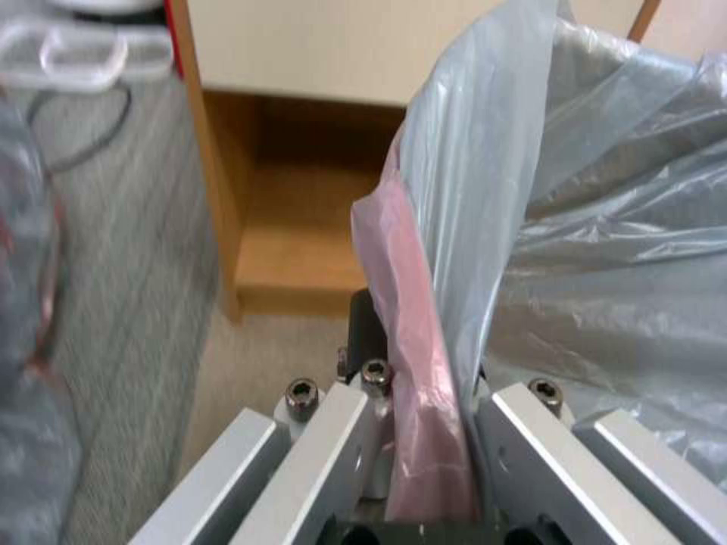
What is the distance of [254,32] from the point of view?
0.961ft

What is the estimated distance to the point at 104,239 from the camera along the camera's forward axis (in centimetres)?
58.2

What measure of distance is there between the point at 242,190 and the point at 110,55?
1.921ft

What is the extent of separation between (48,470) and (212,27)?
0.375 meters

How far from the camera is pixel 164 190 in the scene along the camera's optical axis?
2.138 ft

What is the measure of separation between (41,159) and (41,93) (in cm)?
32.1

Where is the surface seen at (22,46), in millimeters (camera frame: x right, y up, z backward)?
(-739, 370, -794)

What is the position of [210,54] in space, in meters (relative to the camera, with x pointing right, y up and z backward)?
(-0.126, 0.135, -0.300)

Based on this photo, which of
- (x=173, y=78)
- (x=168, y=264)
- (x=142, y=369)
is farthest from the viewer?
(x=173, y=78)

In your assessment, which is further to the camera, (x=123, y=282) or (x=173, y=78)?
(x=173, y=78)

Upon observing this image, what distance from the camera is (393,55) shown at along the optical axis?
0.310 metres

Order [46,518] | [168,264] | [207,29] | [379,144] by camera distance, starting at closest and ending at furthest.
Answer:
1. [207,29]
2. [46,518]
3. [168,264]
4. [379,144]

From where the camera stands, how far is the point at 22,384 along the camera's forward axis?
0.397 m

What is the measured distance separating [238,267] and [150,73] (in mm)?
558

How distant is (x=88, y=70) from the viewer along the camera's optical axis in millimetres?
782

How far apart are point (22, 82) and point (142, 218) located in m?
0.411

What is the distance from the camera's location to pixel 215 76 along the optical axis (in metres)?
0.312

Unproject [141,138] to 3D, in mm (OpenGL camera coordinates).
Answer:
(-433, 198, -714)

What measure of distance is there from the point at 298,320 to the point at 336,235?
0.109 metres

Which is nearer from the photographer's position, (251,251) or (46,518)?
(46,518)

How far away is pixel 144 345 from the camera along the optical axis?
1.644ft

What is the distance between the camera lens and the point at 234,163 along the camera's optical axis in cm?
45.8
